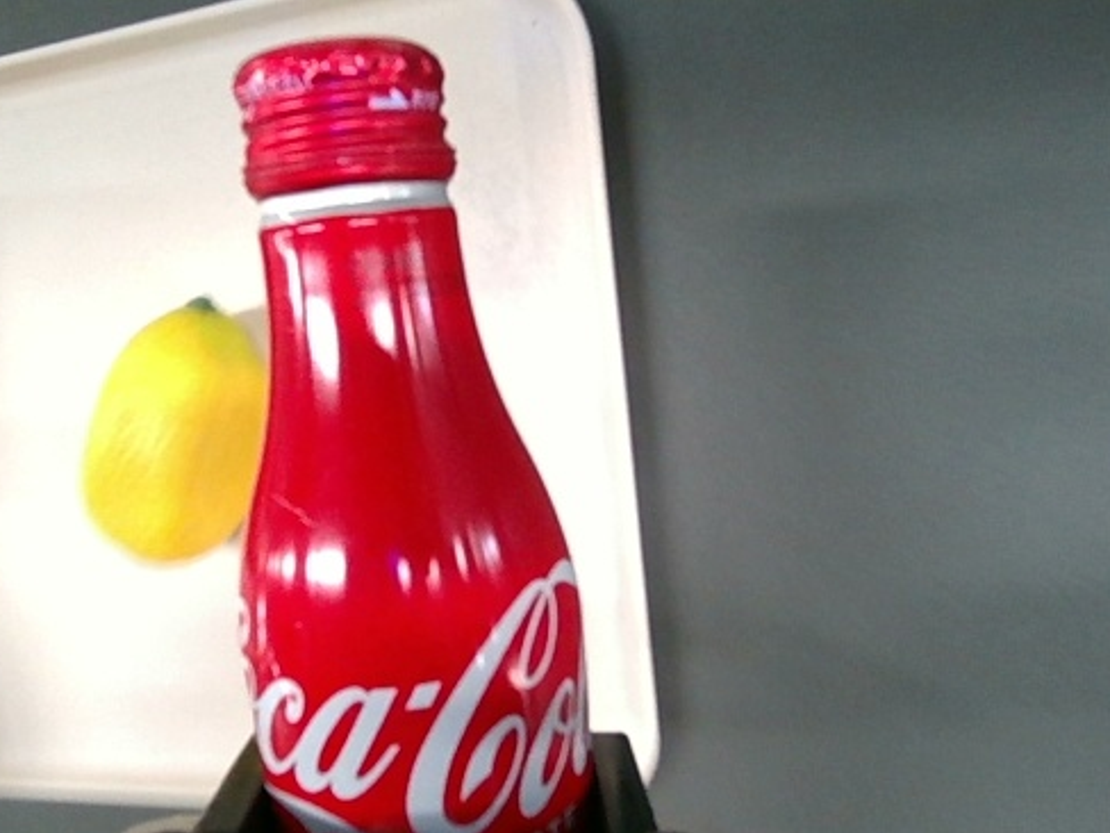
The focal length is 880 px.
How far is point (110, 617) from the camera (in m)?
0.321
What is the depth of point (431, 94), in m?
0.119
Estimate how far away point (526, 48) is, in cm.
24.6
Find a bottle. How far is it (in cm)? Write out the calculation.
Position in the image: (412, 608)
Opposite edges: (246, 541), (557, 519)
Apparent size = √((557 - 246)² + (541 - 519)²) = 312 px
Actual size ≈ 4.5 cm
Depth = focal length · actual size / apparent size = 880 · 4.5 / 312 = 12.7 cm
